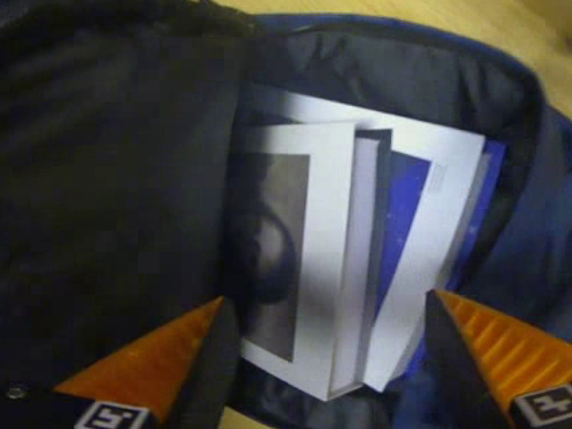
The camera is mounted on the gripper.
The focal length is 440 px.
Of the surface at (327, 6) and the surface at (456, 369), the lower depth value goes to the surface at (456, 369).
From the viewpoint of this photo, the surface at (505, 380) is 8.9 centimetres away.
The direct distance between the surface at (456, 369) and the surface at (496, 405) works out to 3.1 centimetres.
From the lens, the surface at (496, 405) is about 8.1 centimetres away.
